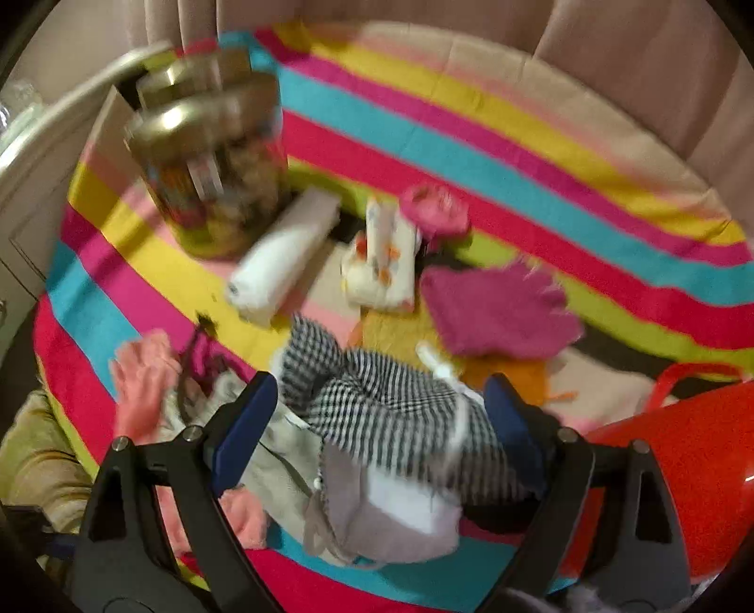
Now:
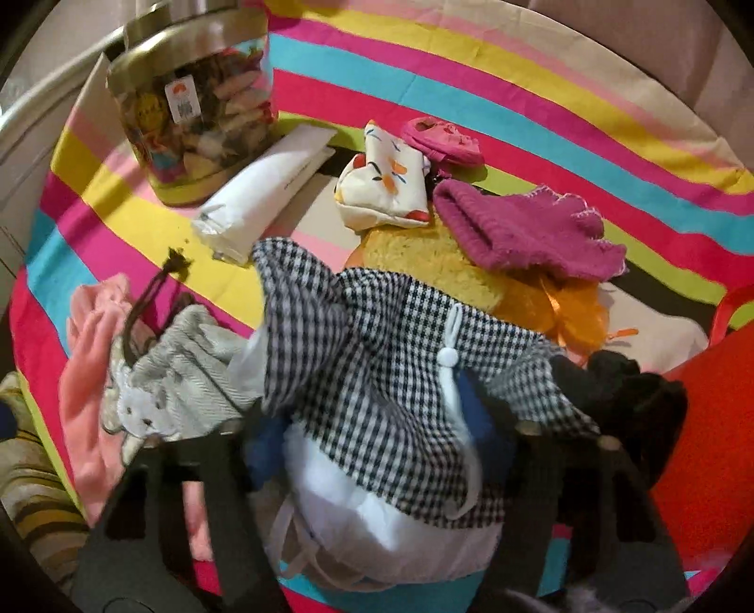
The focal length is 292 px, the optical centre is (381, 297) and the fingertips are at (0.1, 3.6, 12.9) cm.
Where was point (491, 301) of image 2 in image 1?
[456, 372]
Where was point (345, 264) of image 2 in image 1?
[348, 338]
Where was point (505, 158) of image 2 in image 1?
[492, 219]
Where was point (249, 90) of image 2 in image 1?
[264, 161]
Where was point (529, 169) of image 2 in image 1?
[513, 229]
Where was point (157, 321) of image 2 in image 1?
[197, 370]
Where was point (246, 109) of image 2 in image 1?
[262, 179]
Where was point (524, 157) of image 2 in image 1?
[510, 216]
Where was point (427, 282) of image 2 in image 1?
[409, 357]
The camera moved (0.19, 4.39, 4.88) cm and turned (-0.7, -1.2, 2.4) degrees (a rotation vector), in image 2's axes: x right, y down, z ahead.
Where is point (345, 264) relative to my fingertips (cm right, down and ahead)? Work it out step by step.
Same point in image 1: (348, 338)
Lens distortion: small
With the camera's turn undone = (348, 338) rotated by (0.7, 1.2, -2.4) degrees = (356, 335)
Parallax in y = 335 - 264 = 71 px
Pixels from centre = 335 - 297 = 38 px
Depth = (focal length × move down - pixels from centre × move ahead) / parallax = (292 × 4.39 - 38 × 4.88) / 71 = (1281.88 - 185.44) / 71 = 1096.44 / 71 = 15.4 cm
Right of the camera = (x - centre x) × depth / focal length = (345 - 381) × 15.4 / 292 = -1.9 cm
Down from the camera = (y - centre y) × depth / focal length = (264 - 297) × 15.4 / 292 = -1.7 cm
From the fingertips = (right, down, depth) - fingertips = (-1.9, -1.7, 15.4) - (0.1, 3.6, 12.9) = (-2.0, -5.3, 2.5) cm
Between the fingers? no
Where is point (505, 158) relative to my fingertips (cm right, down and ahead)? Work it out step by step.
Same point in image 1: (492, 219)
Lens distortion: too large to triangulate
Estimated depth ≈ 24.4 cm
Right of the camera ≈ 12.2 cm
Down from the camera ≈ -13.5 cm
From the fingertips = (right, down, depth) - fingertips = (12.2, -13.5, 24.4) - (0.1, 3.6, 12.9) = (12.1, -17.1, 11.5) cm
Between the fingers? no
